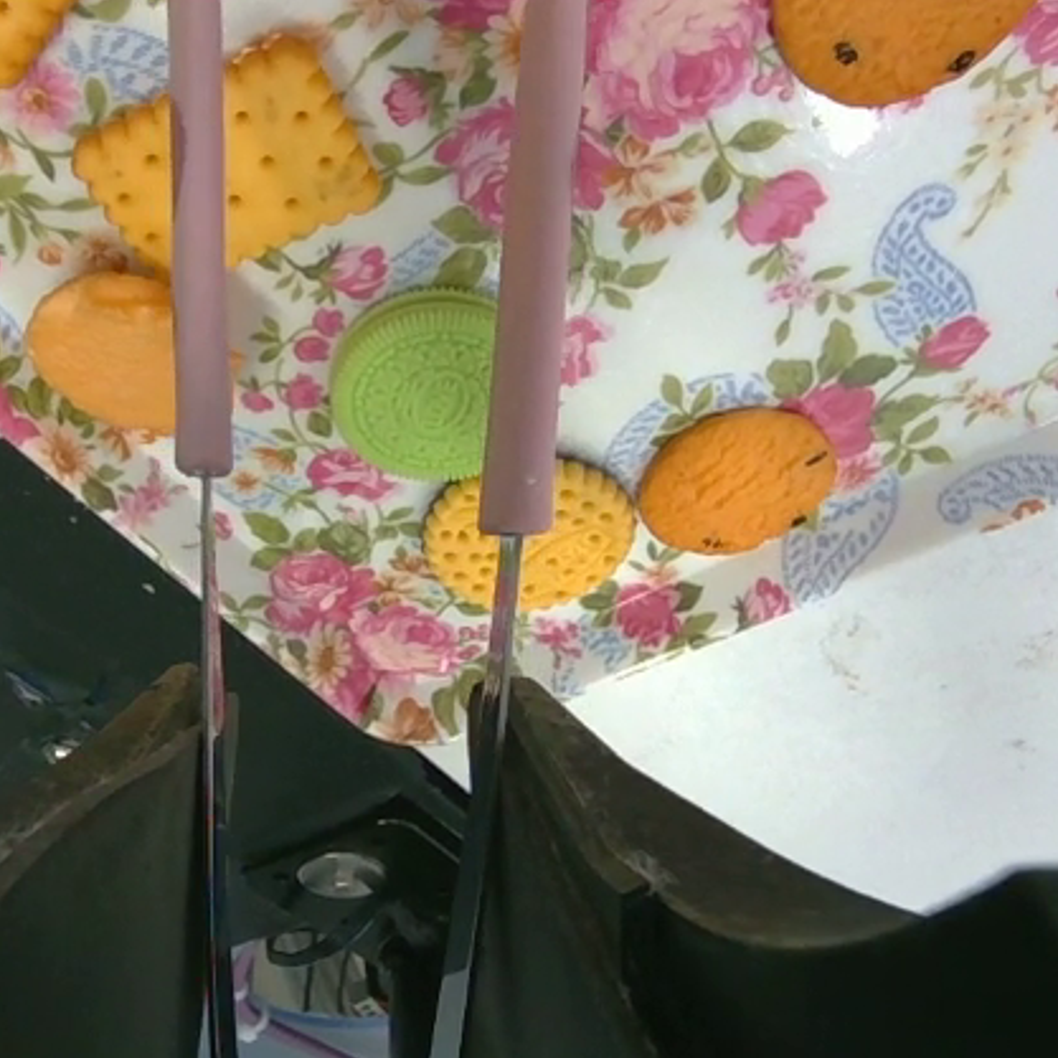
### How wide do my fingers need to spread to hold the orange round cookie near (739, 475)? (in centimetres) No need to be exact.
4 centimetres

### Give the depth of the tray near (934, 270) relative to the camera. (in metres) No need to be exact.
0.21 metres

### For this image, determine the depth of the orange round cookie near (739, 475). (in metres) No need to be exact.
0.24 metres

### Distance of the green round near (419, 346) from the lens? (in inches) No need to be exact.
8 inches

